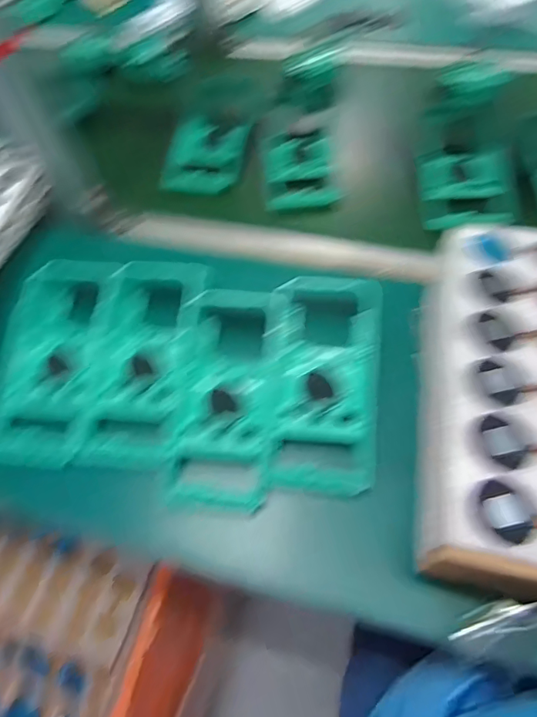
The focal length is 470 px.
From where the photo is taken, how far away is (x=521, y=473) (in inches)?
11.01

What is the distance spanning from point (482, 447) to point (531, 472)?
2.8 cm

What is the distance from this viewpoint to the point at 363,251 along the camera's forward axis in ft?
1.685

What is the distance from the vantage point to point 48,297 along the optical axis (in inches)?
18.73

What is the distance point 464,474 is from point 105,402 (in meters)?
0.293

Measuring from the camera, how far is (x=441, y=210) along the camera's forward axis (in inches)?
20.57

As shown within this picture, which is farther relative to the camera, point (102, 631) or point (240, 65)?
point (102, 631)

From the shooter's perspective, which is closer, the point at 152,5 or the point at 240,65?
the point at 240,65

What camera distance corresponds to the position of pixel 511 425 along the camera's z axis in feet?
0.962

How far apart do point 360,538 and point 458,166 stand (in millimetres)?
434

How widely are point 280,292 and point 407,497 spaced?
0.657 ft

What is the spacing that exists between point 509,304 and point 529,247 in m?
0.069

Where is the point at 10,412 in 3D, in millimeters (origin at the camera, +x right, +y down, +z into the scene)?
(-227, 45, 424)

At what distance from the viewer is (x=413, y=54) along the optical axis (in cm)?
69.7

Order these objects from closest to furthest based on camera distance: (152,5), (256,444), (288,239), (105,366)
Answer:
(256,444)
(105,366)
(288,239)
(152,5)

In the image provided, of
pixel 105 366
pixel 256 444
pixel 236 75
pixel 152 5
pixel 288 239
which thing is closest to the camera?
pixel 256 444

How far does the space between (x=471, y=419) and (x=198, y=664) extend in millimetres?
794

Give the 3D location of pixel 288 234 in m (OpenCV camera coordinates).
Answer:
(0.023, -0.143, 0.527)

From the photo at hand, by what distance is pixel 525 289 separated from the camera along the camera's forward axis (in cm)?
34.4

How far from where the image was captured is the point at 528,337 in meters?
0.319

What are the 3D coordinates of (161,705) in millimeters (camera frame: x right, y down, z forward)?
(-167, 531, 803)

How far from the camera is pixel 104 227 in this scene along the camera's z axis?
22.06 inches

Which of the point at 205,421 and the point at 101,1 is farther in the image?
the point at 101,1
